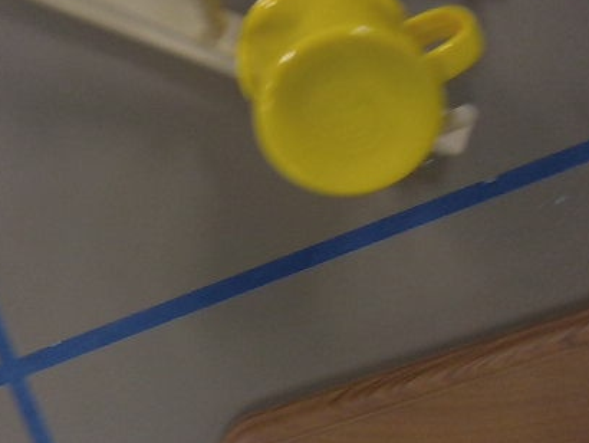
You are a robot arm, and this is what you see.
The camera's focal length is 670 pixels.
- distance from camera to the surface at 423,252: 34cm
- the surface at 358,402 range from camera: 33cm
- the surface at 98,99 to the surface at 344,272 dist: 15cm
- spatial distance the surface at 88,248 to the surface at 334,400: 15cm
